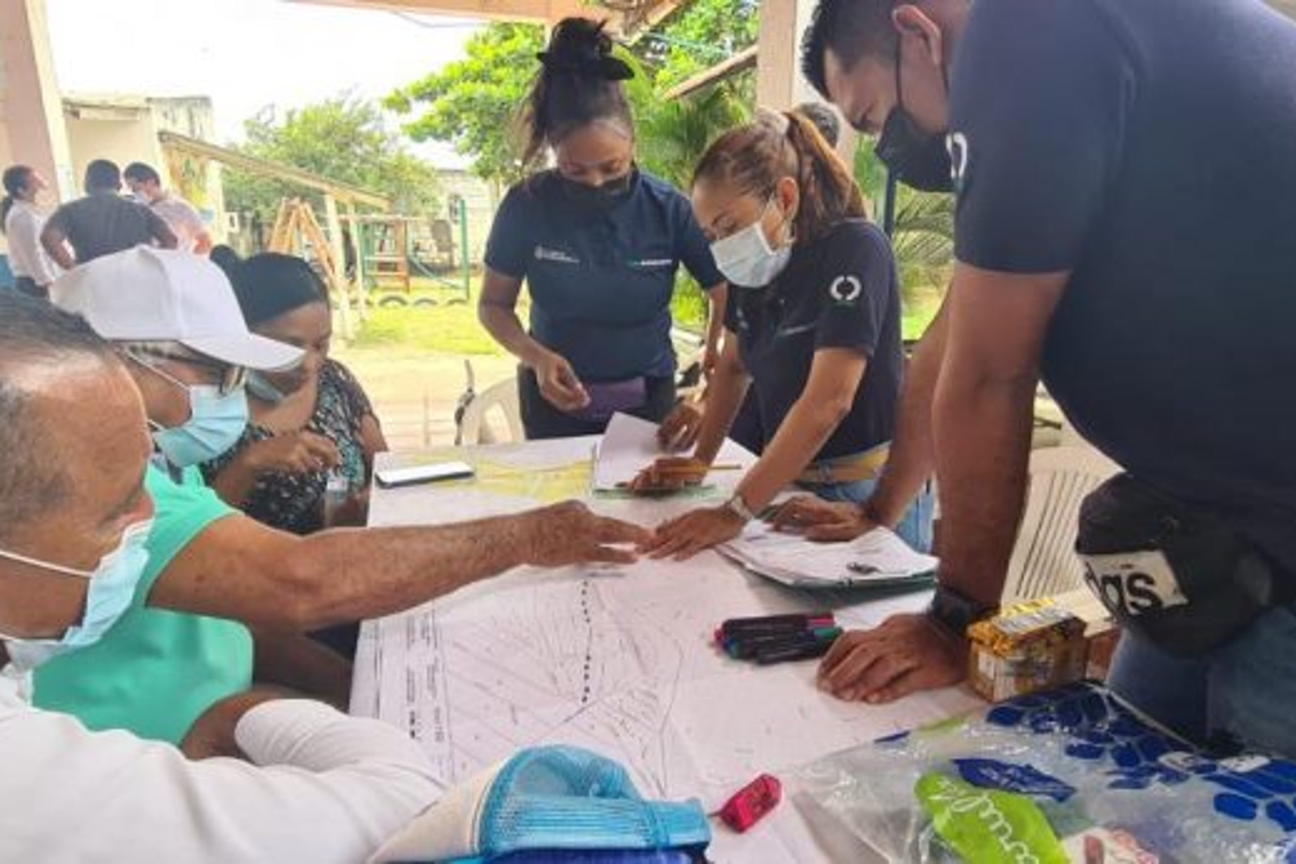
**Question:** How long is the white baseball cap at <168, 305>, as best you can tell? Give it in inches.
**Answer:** Looks like 11.6 in.

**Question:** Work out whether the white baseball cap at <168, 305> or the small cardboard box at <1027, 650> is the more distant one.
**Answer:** The white baseball cap sits farther back.

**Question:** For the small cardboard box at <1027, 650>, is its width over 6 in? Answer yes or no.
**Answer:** No.

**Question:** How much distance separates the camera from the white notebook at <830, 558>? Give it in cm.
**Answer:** Its depth is about 121.2 cm.

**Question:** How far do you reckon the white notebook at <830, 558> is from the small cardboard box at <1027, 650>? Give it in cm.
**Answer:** That's roughly 36.0 cm.

